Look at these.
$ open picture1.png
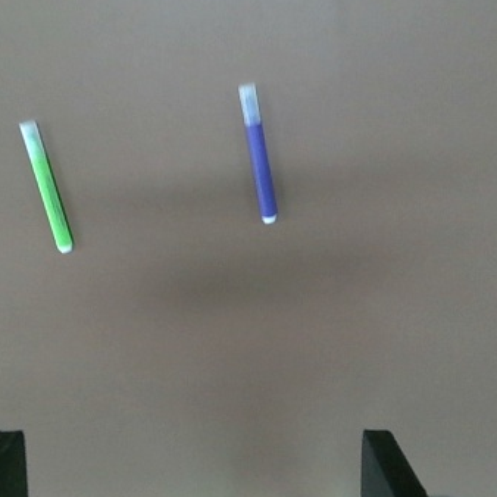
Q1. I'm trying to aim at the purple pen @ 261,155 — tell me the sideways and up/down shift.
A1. Right by 1.5 inches, up by 3.9 inches

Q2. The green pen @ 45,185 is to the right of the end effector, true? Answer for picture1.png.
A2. No

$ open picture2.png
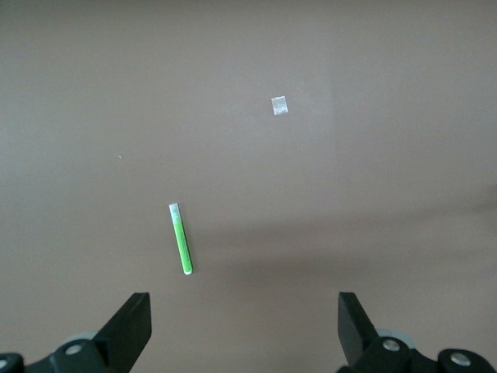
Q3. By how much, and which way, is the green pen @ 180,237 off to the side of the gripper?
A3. Left by 5.7 inches

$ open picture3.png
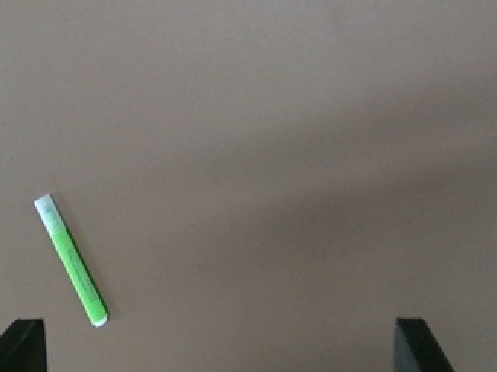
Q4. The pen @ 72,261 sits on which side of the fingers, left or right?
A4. Left

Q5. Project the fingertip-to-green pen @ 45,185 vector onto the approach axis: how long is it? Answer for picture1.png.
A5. 15.7 inches

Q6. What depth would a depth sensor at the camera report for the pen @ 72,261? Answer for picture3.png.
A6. 21.4 inches

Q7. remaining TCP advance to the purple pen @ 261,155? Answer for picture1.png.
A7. 15.3 inches

